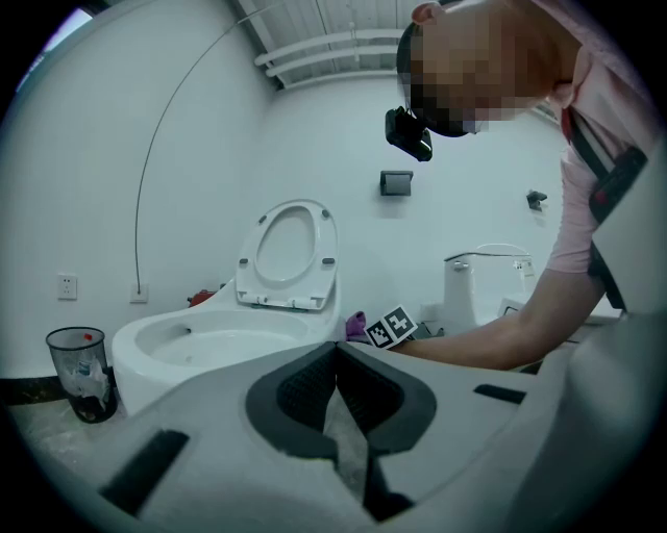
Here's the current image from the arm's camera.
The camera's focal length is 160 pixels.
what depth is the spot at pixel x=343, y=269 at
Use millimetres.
~852 mm
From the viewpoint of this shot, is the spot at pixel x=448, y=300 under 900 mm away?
yes
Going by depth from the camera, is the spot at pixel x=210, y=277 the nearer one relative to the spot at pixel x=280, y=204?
no
